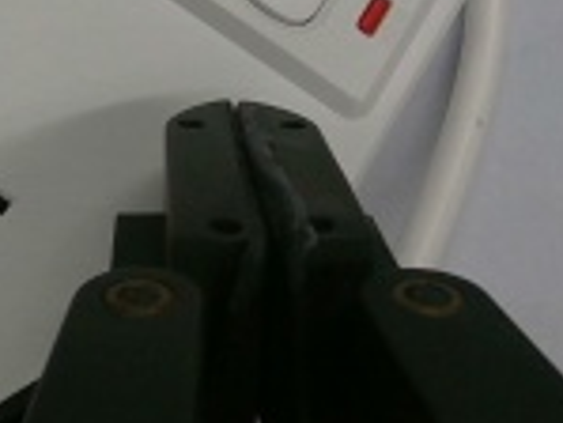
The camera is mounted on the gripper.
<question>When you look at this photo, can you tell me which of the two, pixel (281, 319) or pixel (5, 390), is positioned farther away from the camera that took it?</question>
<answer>My answer is pixel (5, 390).</answer>
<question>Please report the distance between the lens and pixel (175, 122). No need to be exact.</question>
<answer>Depth: 11 cm.</answer>
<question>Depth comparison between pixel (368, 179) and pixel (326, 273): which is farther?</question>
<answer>The farther one is pixel (368, 179).</answer>
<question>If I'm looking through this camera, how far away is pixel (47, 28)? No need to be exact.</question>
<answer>Somewhere near 11 cm.</answer>
